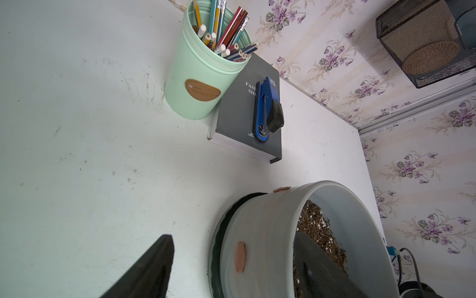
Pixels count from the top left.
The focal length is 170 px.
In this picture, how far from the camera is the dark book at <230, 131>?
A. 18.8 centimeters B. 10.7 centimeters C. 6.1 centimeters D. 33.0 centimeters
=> D
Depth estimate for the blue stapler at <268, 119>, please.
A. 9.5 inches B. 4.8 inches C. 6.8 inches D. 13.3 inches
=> D
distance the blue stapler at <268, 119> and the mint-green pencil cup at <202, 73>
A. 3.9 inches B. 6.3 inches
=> B
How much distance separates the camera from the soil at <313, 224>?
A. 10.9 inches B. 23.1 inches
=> A
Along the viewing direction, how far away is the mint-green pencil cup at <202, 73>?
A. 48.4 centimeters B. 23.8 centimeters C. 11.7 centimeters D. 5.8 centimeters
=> B
